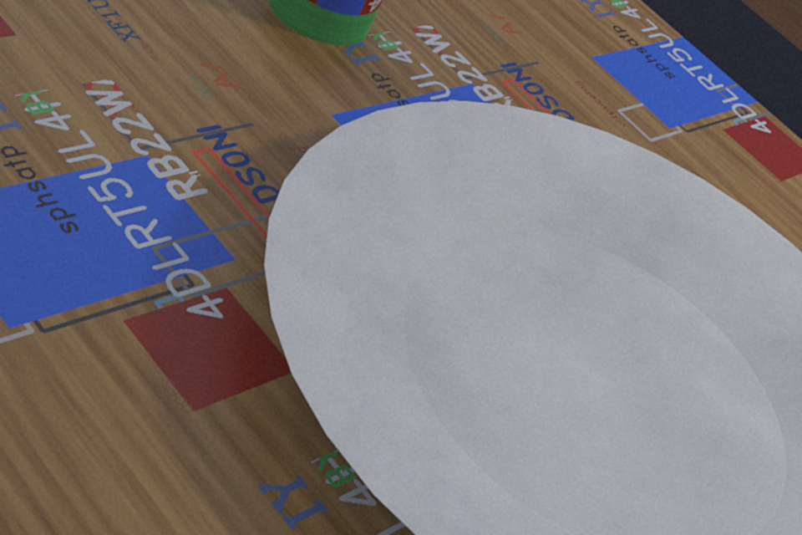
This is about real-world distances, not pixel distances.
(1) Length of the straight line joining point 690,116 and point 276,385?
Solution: 29.3 cm
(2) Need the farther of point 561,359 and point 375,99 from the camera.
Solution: Point 375,99
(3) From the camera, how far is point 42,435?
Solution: 34.7 cm
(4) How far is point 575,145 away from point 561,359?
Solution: 10.7 cm
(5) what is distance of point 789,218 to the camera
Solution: 57.5 cm
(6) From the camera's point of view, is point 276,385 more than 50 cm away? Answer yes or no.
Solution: No
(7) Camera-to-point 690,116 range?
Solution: 60.8 cm
